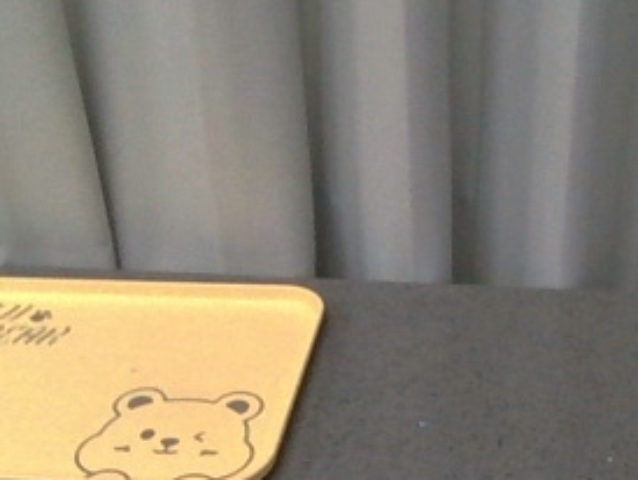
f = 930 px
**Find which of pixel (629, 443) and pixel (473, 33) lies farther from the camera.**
pixel (473, 33)

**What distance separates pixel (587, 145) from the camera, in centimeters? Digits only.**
66.0

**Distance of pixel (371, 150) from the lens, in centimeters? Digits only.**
69.3

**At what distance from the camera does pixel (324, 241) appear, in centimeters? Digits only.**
75.0

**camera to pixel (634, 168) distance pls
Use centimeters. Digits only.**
68.4

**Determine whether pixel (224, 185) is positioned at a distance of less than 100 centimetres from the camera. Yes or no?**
yes

